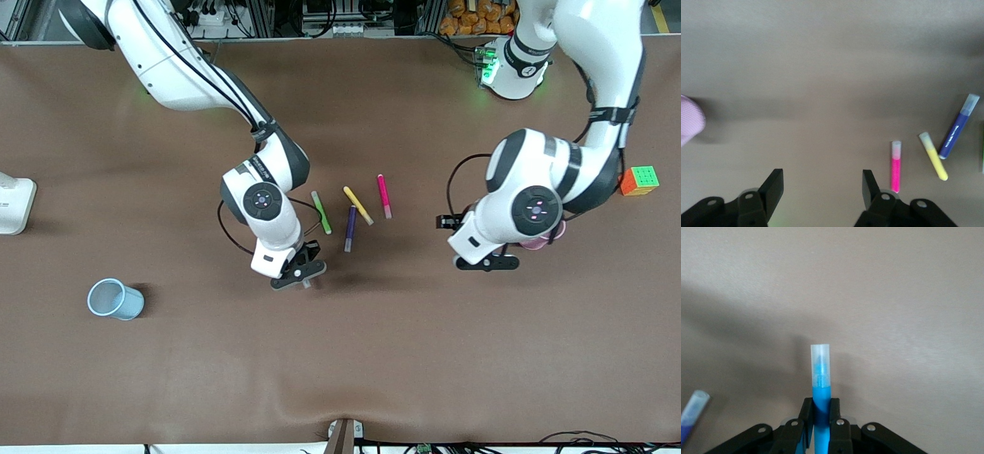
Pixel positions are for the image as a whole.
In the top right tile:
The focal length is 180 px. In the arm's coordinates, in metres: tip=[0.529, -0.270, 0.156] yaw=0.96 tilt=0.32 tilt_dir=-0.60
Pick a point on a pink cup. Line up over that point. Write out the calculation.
Pink cup: pixel (688, 118)
Going straight down, the gripper lands at: (827, 113)
Error right in the image ≈ -0.214 m
Error up in the image ≈ 0.010 m, after correcting for the viewing angle (in raw pixels, the point is below the landing spot)
Image right, in the arm's axes = (cos(yaw), sin(yaw)) = (cos(0.96), sin(0.96)) = (0.574, 0.819)
Image up, in the arm's axes = (-sin(yaw), cos(yaw)) = (-0.819, 0.574)
Move = error right × image right + error up × image up = -0.214 × (0.574, 0.819) + 0.010 × (-0.819, 0.574) = (-0.131, -0.170) m
Goal = tip + move = (0.529, -0.270) + (-0.131, -0.170) = (0.398, -0.440) m
Distance to move = √((-0.131)² + (-0.170)²) = 0.215 m
Already lined up (within 0.02 m)? 0.215 ≥ 0.02, so no
